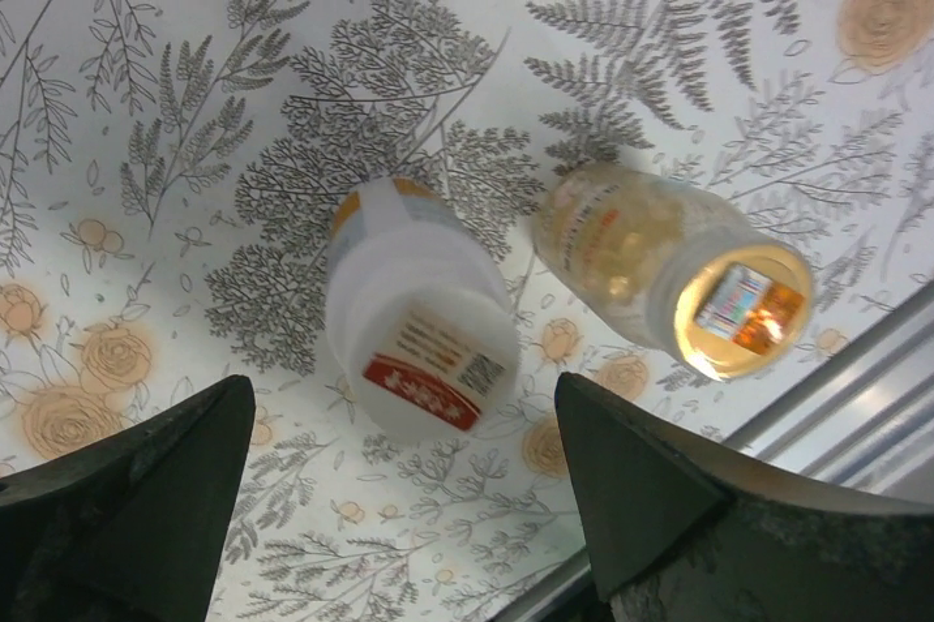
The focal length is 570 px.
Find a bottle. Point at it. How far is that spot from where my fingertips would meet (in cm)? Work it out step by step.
Where the fingertips would meet: pixel (404, 388), depth ≈ 14.9 cm
Bottle: pixel (692, 283), depth ≈ 14.1 cm
Forward = object depth − fingertip depth = 14.1 − 14.9 = -0.8 cm
Right of the fingertips ≈ 7.2 cm
Down from the fingertips ≈ -2.7 cm
Total distance = √(forward² + right² + down²) = √((-0.8)² + 7.2² + (-2.7)²) = 7.7 cm
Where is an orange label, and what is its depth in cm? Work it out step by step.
Pixel: (431, 365)
Opposite edges: (416, 406), (465, 334)
Size in the image = √((465 − 416)² + (406 − 334)²) = 87 px
Real size ≈ 2.0 cm
Distance = focal length × real size / size in the image = 570 × 2.0 / 87 = 13.1 cm
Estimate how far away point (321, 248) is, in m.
0.222
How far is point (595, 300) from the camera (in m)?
0.180
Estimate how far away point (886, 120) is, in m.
0.228
